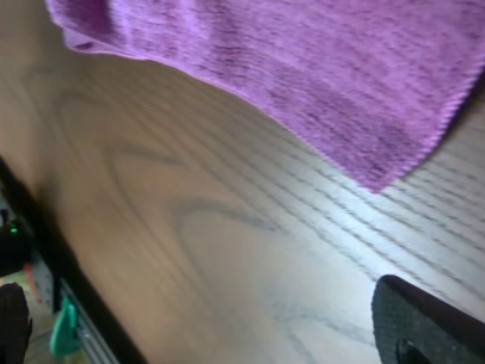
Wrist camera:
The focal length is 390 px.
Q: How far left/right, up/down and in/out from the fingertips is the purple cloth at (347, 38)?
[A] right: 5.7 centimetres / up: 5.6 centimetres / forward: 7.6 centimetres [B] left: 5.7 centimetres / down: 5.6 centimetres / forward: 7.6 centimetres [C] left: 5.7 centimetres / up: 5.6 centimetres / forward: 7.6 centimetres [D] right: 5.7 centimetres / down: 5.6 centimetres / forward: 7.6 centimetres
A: A
